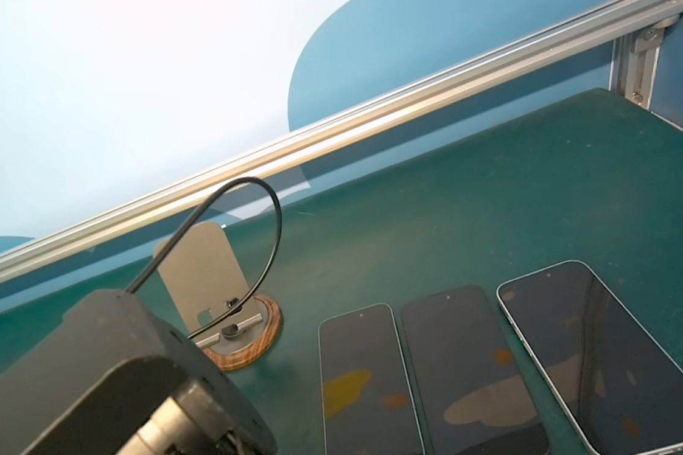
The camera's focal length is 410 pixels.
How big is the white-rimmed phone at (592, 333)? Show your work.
Actual size ≈ 14.9 cm
Edges: (550, 266), (667, 452)
Size in the image = √((667 - 550)² + (452 - 266)²) = 220 px
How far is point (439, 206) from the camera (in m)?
0.458
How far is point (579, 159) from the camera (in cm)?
42.5
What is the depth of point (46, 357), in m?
0.113
